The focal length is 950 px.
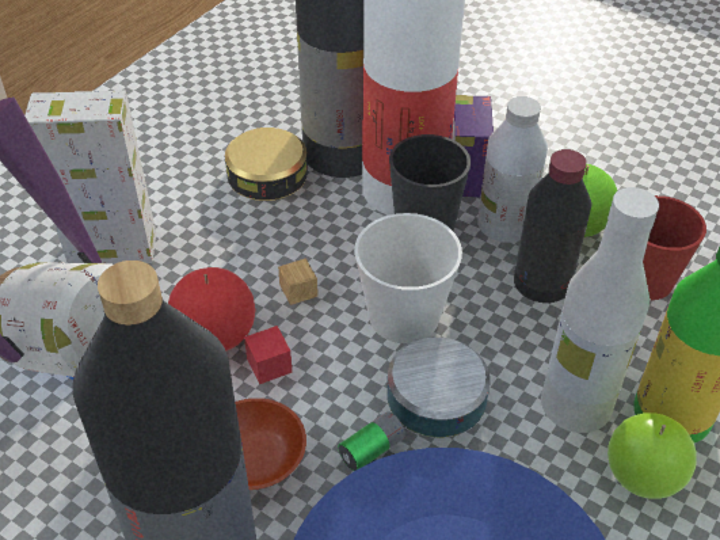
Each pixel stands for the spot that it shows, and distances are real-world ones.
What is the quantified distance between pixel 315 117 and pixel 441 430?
0.36 meters

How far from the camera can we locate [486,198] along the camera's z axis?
916mm

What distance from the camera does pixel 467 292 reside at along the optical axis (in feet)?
2.92

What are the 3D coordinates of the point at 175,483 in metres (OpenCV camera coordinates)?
(-0.105, 0.122, 0.538)

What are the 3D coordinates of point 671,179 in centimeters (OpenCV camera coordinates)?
(32.9, -9.5, 100.2)

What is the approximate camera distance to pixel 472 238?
941mm

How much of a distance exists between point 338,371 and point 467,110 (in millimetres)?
306

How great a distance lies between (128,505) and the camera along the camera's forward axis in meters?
0.56

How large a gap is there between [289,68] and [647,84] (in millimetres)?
424

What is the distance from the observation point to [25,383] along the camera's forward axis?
2.677 feet

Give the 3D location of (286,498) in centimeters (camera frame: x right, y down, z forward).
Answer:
(-5.7, 17.9, 74.1)

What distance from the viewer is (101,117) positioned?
2.593ft

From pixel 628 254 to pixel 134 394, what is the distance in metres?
0.35

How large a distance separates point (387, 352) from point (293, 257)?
147 mm

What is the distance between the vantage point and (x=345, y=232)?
3.102 feet

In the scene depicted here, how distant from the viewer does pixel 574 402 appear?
75.8 centimetres

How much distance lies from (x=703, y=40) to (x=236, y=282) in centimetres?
71.4

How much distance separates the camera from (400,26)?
31.57 inches
